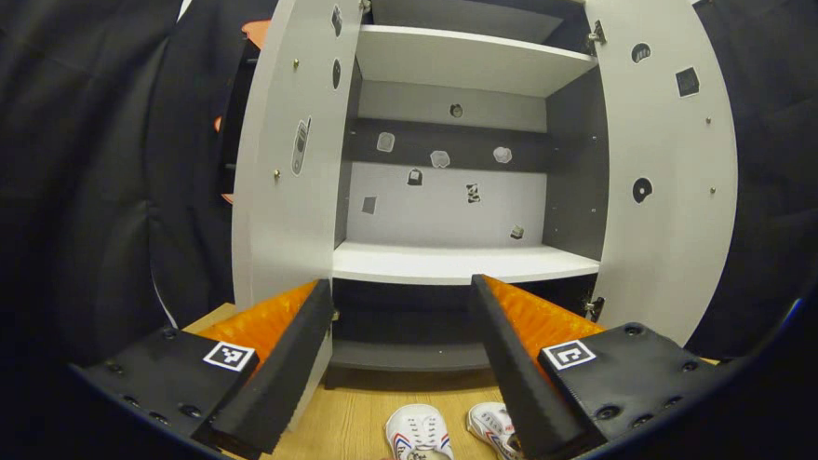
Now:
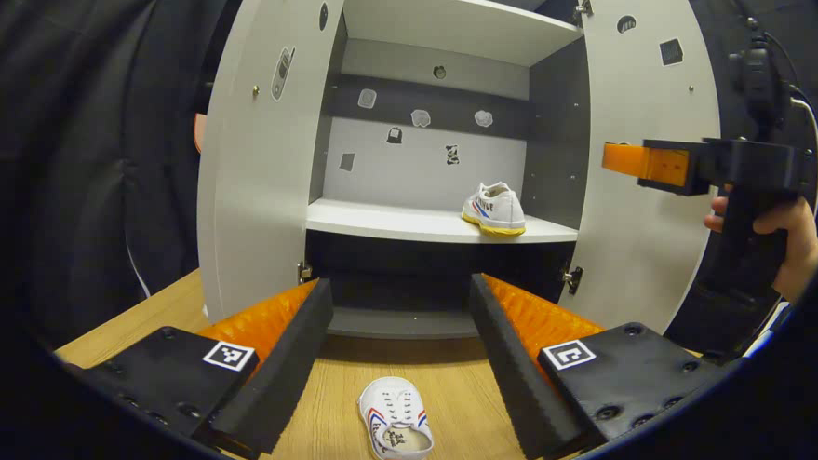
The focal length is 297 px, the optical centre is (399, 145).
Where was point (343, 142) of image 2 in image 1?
[364, 187]
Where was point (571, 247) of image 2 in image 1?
[593, 279]
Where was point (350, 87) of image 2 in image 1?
[368, 132]
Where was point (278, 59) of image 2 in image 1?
[296, 134]
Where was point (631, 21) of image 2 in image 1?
[645, 50]
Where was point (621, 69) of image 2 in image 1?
[637, 100]
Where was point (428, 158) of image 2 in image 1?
[449, 198]
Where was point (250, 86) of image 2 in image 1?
[271, 169]
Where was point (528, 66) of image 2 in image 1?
[544, 97]
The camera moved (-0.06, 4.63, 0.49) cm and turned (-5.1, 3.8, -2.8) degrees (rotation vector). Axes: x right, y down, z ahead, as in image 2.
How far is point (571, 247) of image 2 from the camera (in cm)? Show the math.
Match in image 1: (593, 279)
Lens distortion: too large to triangulate
Depth by eye ≈ 44.5 cm
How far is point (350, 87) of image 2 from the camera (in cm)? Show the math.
Match in image 1: (368, 132)
Lens distortion: too large to triangulate
Depth by eye ≈ 66.7 cm
